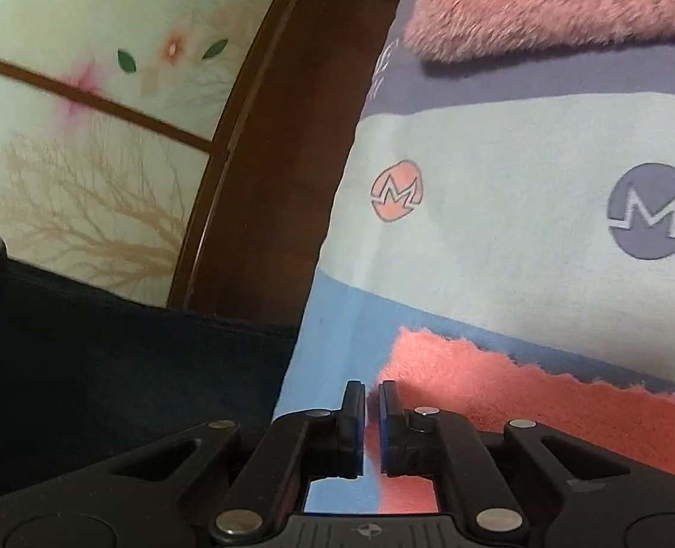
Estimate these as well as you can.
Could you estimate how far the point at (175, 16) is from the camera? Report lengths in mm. Looks like 1116 millimetres.
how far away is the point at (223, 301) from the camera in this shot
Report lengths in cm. 135.1 centimetres from the camera.
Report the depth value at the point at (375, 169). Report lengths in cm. Close to 26.0 centimetres.
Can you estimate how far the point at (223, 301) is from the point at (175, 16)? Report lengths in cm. That's roughly 91.4 centimetres.
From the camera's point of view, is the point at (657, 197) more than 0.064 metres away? Yes
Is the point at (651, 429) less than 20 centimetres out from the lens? Yes
